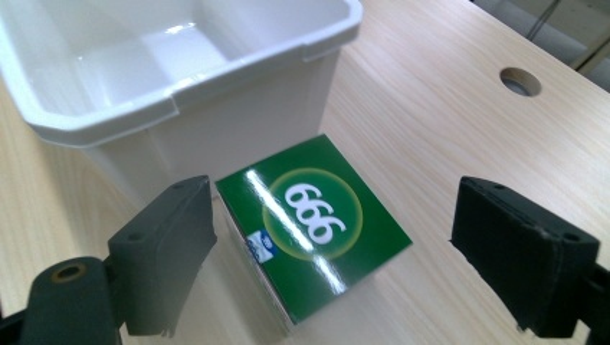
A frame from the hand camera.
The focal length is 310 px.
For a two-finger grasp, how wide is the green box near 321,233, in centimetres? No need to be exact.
7
